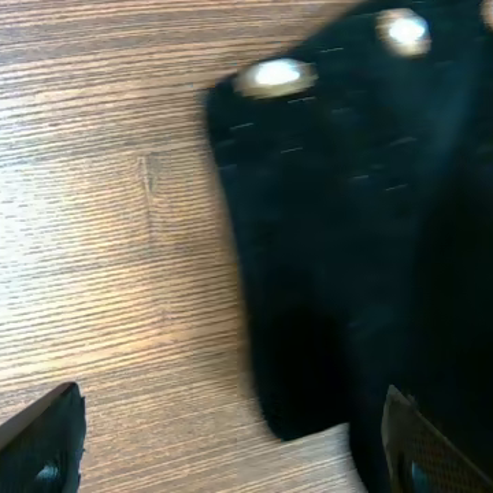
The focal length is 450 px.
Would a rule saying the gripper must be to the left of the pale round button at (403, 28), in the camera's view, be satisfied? Yes.
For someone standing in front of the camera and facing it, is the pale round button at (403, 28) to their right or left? Left.
